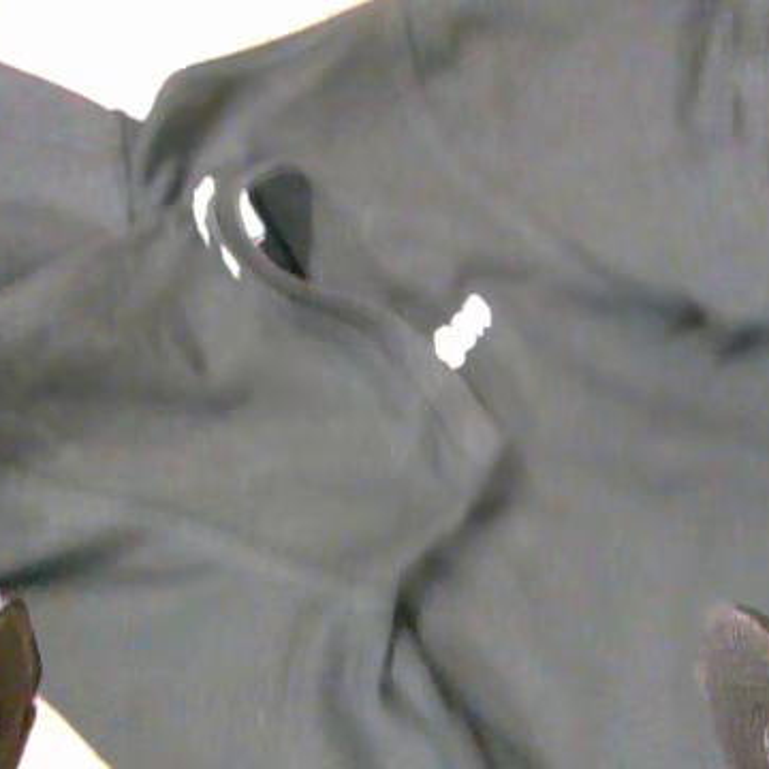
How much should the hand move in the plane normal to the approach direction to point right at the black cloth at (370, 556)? 0.6 cm to the left, 8.7 cm down
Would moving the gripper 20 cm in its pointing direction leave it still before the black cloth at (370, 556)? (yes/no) No
